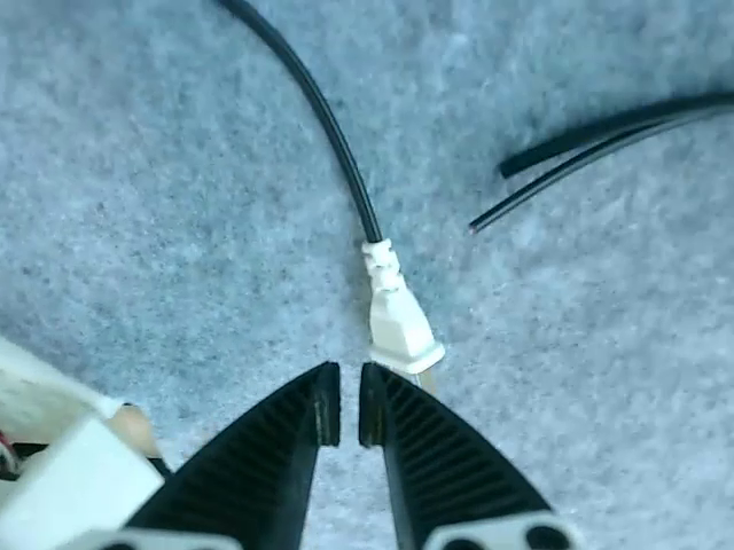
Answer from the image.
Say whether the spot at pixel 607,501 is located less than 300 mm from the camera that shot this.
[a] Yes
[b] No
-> [a] Yes
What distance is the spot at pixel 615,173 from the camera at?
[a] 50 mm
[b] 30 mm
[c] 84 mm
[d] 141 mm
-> [d] 141 mm
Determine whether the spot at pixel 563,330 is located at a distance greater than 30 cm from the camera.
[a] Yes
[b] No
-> [b] No
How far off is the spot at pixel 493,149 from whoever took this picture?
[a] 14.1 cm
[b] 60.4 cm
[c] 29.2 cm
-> [a] 14.1 cm
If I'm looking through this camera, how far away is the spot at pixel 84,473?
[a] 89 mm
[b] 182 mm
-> [b] 182 mm
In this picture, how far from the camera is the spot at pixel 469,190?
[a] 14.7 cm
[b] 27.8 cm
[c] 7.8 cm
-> [a] 14.7 cm
